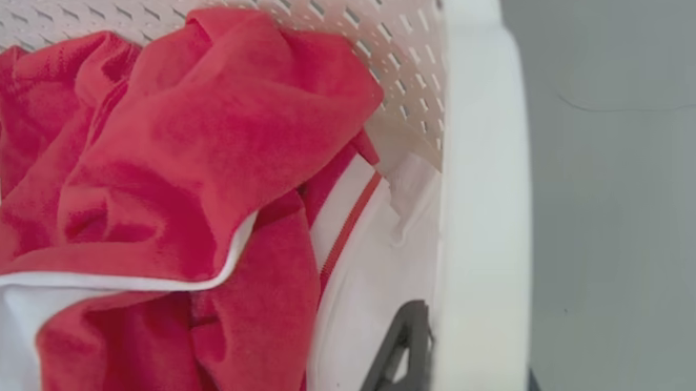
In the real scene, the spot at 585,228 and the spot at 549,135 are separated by 5 centimeters, point to point.
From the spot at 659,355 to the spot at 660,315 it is 2 centimeters.
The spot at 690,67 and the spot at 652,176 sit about 6 centimeters from each other.
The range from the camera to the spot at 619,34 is 24 centimeters.
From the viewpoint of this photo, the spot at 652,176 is 23 centimeters away.
